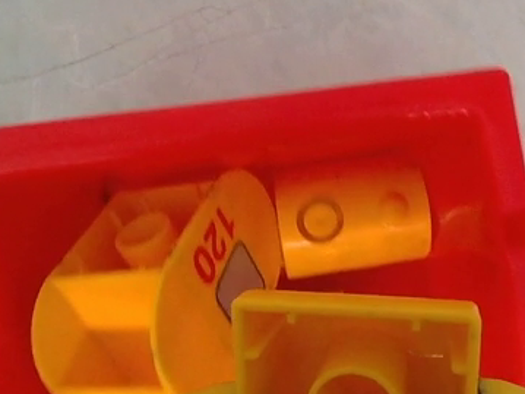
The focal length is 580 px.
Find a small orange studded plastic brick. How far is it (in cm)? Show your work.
Location: (350, 214)
Edges: (280, 226), (428, 204)
Span in pixels = √((428 − 280)² + (226 − 204)²) = 150 px
Actual span ≈ 4.2 cm
Distance = focal length × actual span / span in pixels = 580 × 4.2 / 150 = 16.2 cm
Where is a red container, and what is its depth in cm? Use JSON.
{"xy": [12, 194], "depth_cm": 11.2}
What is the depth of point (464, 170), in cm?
13.5
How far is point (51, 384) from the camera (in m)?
0.116
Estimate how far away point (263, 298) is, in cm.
7.6
